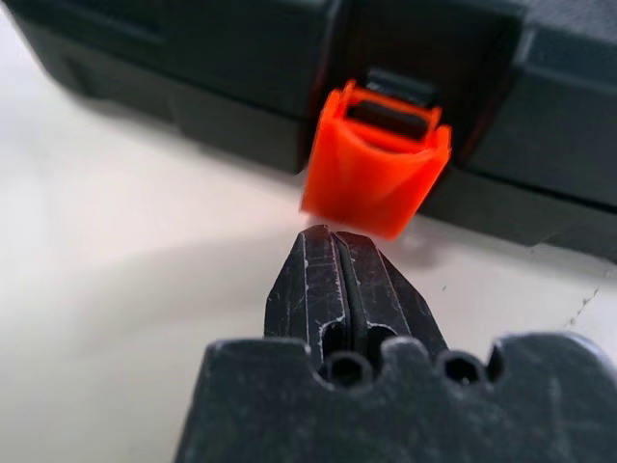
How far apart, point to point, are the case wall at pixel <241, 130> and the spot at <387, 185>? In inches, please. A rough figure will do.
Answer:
2
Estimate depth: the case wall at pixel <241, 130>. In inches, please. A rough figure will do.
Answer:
4
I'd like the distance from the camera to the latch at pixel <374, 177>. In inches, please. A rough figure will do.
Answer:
3
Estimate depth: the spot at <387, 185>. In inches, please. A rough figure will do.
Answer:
3
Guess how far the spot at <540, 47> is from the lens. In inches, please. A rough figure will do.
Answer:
3
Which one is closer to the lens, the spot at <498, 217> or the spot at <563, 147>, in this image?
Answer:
spot at <563, 147>
